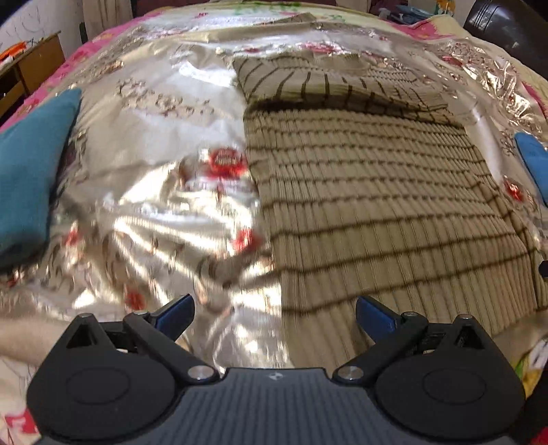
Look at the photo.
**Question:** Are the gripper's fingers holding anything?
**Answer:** No, they're open and empty.

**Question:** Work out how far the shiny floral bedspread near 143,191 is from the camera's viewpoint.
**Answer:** 21 cm

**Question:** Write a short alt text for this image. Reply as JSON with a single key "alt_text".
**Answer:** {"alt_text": "A striped knit garment laid on a shiny floral cover, with black gripper fingers in the foreground"}

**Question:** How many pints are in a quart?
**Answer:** Two pints

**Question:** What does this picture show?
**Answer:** A beige and dark striped knit garment lies on a shiny, flower-patterned cover, with two black gripper fingers at the bottom of the view.

